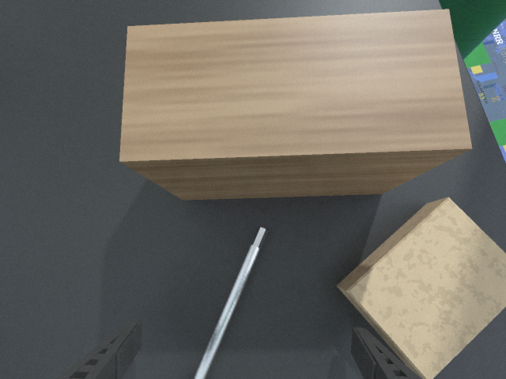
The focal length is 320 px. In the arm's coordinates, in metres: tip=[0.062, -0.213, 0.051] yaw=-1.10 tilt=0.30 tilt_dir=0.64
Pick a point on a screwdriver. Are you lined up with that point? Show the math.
Screwdriver: at (231, 304)
Where the gripper would land: (249, 327)
Gap right in the picture ~ -0.008 m
Gap up in the picture ~ 0.012 m
Picture right, in the arm's axes = (cos(yaw), sin(yaw)) = (cos(-1.10), sin(-1.10)) = (0.454, -0.891)
Picture up, in the arm's axes = (-sin(yaw), cos(yaw)) = (0.891, 0.454)
Move = gap right * picture right + gap up * picture up = -0.008 * (0.454, -0.891) + 0.012 * (0.891, 0.454) = (0.007, 0.013) m
Target = tip + move = (0.062, -0.213) + (0.007, 0.013) = (0.069, -0.200) m
Length of the move = sqrt(0.007**2 + 0.013**2) = 0.015 m
Lined up (within 0.02 m)? 0.015 < 0.02, so yes
